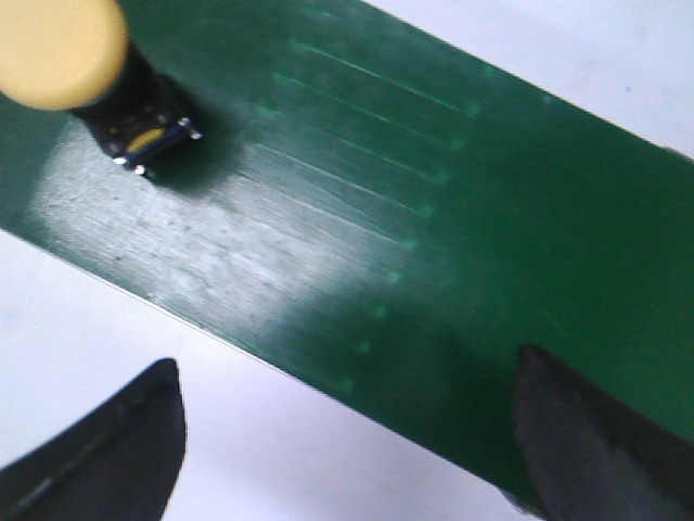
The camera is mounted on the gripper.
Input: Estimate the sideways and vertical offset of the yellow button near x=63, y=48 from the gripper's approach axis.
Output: left 0.073 m and up 0.070 m
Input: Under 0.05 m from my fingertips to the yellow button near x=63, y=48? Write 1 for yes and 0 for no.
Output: 0
